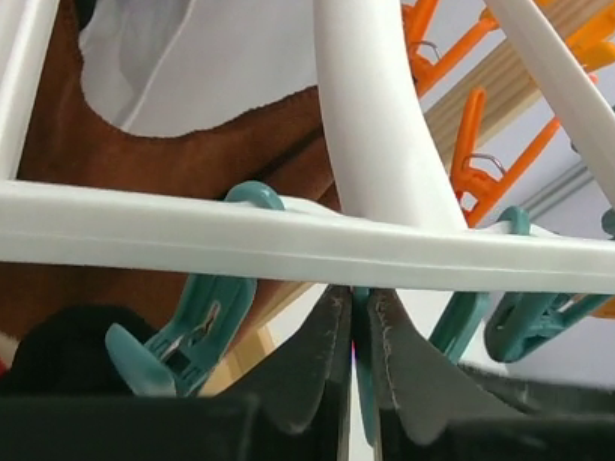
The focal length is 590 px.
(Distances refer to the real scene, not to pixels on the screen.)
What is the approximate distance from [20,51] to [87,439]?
10.7 centimetres

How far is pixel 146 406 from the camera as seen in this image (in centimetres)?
3.5

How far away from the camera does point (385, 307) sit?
123 millimetres

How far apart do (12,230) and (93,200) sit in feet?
0.041

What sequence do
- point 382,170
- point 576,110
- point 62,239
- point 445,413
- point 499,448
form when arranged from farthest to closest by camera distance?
point 576,110 → point 382,170 → point 62,239 → point 445,413 → point 499,448

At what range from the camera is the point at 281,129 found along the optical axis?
28.5 centimetres

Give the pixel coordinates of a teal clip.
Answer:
[366, 365]

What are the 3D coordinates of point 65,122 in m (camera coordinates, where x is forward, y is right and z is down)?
(0.295, -0.117, -0.053)

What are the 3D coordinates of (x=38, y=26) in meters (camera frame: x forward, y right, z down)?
(0.128, -0.057, -0.043)

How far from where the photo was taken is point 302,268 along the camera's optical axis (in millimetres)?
110

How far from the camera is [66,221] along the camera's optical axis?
0.095m

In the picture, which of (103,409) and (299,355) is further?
(299,355)

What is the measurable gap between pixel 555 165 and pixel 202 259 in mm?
988

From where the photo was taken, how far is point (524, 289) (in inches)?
5.08

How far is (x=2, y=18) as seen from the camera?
4.91 inches

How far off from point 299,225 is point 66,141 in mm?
227

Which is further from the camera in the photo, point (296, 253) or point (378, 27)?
point (378, 27)

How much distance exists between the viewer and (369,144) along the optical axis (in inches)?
4.93
